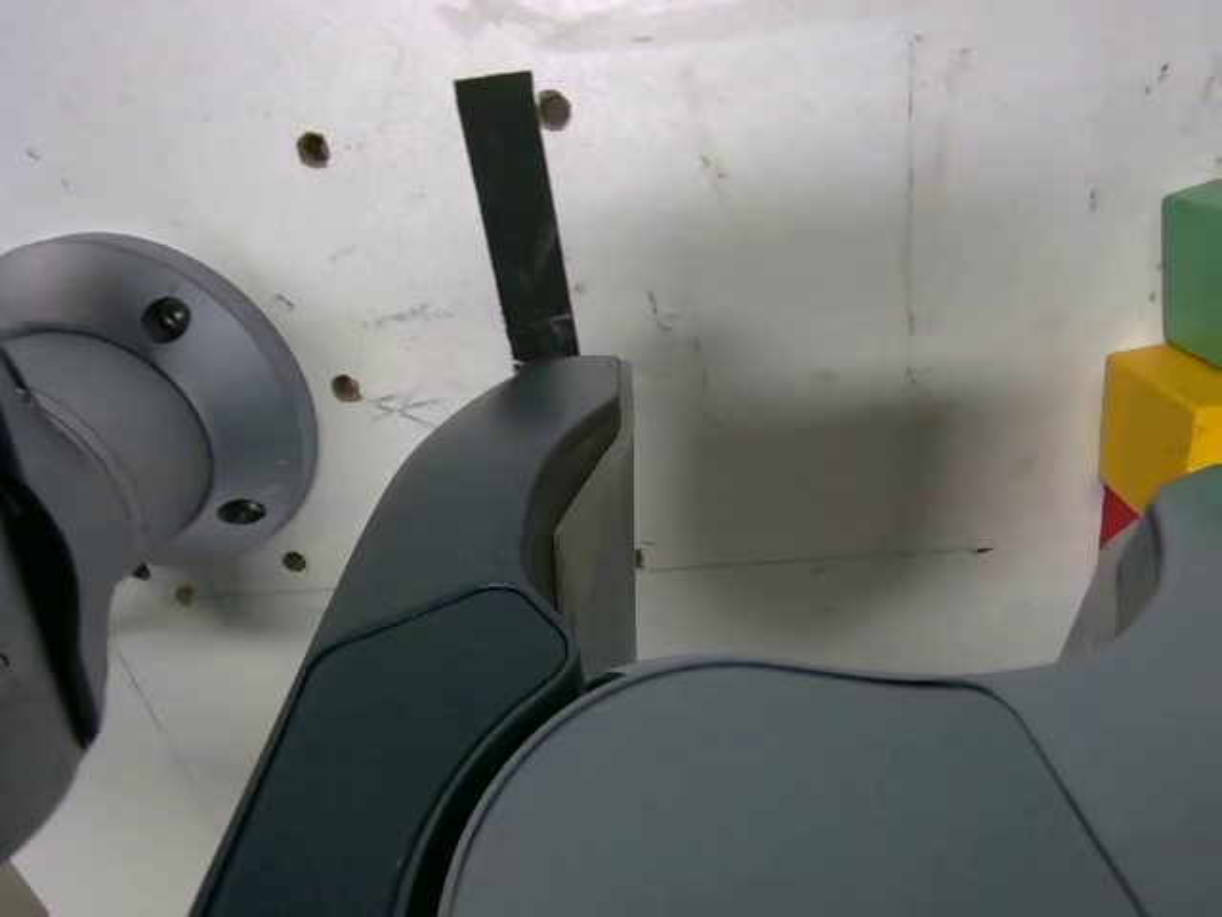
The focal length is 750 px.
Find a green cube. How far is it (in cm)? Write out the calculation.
Pixel: (1190, 211)
Opposite edges: (1192, 188), (1192, 352)
Span in the image = 352 − 188 = 164 px
Physical span ≈ 4.1 cm
Depth = focal length × physical span ÷ span in the image = 750 × 4.1 ÷ 164 = 18.7 cm
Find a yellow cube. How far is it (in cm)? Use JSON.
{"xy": [1165, 392], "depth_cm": 18.5}
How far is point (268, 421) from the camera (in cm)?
21.5
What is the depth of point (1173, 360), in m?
0.20
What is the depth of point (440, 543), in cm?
8.3
